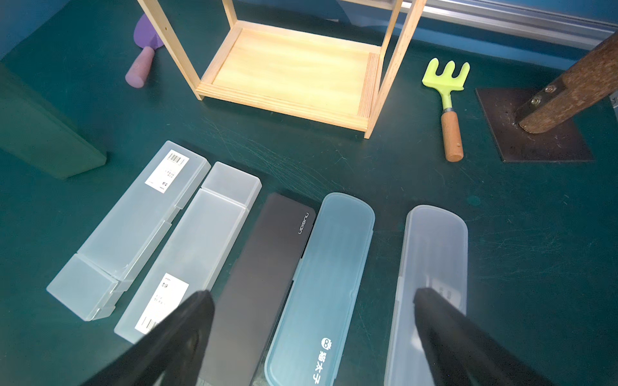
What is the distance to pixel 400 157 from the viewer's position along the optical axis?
35.4 centimetres

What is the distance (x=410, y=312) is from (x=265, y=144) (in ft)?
0.98

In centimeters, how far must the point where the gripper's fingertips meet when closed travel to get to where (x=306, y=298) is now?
18.1

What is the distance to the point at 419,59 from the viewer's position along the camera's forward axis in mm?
445

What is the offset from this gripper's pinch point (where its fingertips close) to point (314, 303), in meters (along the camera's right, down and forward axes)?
(0.006, 0.081, 0.162)

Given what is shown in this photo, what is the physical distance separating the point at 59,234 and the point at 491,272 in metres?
0.59

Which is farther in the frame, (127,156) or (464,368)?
(127,156)

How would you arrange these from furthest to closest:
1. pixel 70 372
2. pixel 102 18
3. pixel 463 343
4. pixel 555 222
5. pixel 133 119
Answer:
pixel 102 18 → pixel 133 119 → pixel 555 222 → pixel 70 372 → pixel 463 343

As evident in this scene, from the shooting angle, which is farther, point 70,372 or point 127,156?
point 127,156

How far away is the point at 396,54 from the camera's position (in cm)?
23.0

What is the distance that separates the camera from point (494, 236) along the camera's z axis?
0.31 m

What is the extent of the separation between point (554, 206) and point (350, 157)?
1.026ft

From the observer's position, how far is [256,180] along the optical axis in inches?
12.22

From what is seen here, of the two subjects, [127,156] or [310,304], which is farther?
[127,156]

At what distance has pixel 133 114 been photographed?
1.243ft

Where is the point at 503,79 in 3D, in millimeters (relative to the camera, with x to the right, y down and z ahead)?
(384, -190, 424)

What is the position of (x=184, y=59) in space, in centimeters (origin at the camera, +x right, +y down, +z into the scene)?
(-18.6, -17.3, 32.4)

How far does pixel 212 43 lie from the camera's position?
0.46m

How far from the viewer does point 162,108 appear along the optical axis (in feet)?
1.26

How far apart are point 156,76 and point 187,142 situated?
0.17m

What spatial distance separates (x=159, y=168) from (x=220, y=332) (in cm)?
22.6

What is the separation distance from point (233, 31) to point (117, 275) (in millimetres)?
424

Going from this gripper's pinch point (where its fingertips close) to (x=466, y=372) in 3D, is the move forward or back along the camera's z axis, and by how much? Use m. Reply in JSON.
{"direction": "back", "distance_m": 0.017}

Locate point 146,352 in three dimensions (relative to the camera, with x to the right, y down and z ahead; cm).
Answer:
(-4.5, 4.4, 6.1)

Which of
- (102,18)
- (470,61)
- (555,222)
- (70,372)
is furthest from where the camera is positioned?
(102,18)

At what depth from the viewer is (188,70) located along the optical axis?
338 millimetres

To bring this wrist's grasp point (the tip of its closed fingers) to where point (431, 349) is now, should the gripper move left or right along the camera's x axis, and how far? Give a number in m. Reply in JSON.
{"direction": "right", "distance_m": 0.050}
